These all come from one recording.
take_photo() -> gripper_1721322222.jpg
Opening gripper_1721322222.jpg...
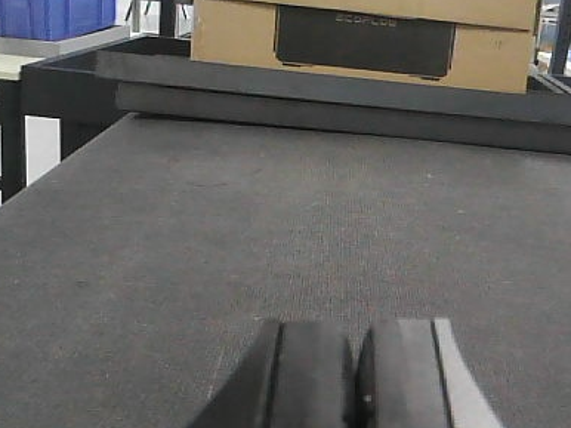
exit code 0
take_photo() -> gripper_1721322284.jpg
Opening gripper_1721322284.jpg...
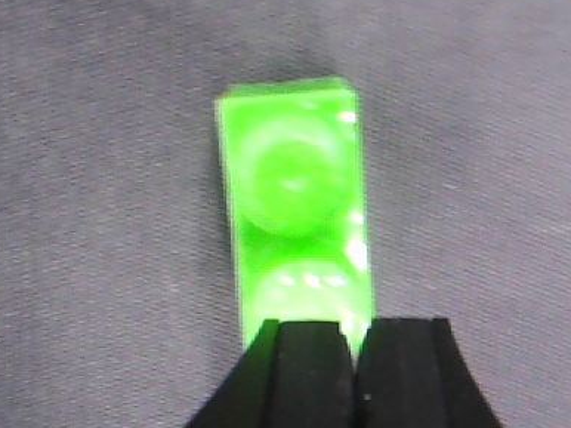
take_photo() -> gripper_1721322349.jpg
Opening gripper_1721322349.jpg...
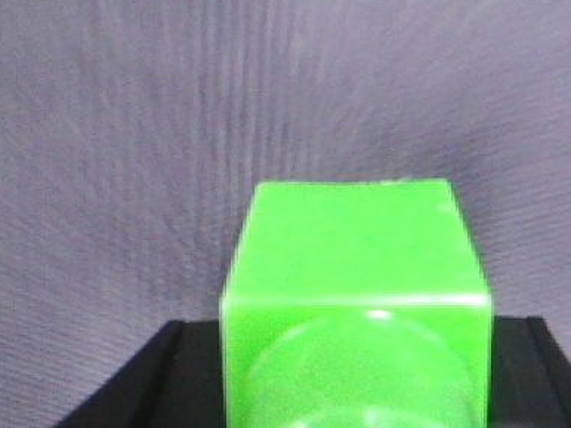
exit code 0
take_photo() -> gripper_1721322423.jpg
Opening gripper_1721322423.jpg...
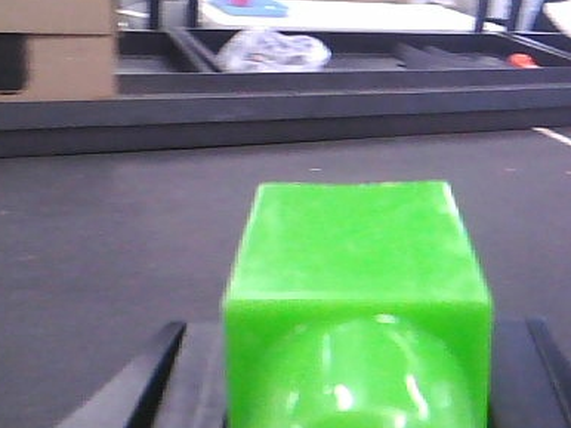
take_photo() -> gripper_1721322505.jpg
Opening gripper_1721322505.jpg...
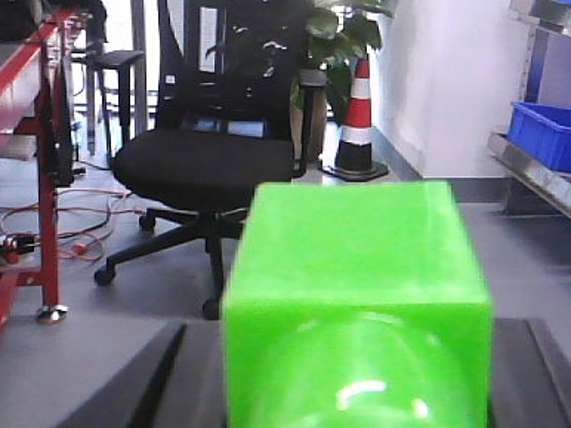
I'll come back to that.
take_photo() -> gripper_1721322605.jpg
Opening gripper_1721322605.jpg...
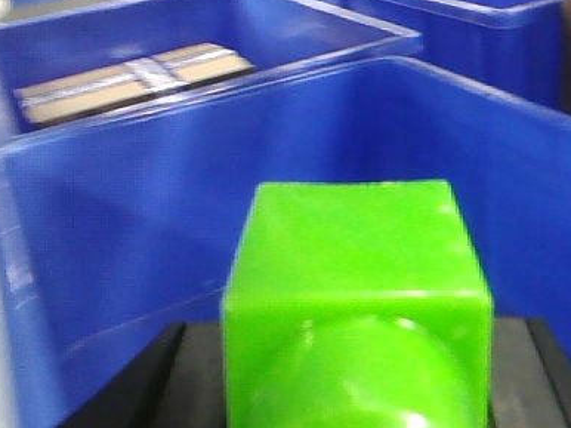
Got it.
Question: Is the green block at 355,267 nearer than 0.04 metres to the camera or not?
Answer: no

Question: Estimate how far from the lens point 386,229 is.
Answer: approximately 0.102 metres

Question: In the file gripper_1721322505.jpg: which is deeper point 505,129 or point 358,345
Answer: point 505,129

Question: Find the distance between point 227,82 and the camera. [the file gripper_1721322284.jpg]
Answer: approximately 0.196 metres

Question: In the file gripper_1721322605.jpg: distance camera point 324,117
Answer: approximately 0.583 metres

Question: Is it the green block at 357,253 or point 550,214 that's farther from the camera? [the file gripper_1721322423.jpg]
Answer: point 550,214

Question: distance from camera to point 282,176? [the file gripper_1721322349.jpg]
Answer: approximately 0.137 metres

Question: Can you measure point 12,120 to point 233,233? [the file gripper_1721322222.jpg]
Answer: approximately 0.854 metres

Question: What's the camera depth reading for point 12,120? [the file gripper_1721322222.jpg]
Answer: approximately 1.325 metres

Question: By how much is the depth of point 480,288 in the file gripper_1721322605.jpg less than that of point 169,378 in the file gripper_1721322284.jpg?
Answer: 0.118 metres

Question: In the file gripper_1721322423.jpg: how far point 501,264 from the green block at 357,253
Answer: approximately 0.741 metres

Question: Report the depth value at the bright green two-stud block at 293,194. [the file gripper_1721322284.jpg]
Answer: approximately 0.163 metres

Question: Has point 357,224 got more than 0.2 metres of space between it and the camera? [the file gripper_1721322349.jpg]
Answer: no

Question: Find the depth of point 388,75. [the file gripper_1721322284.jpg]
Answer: approximately 0.194 metres

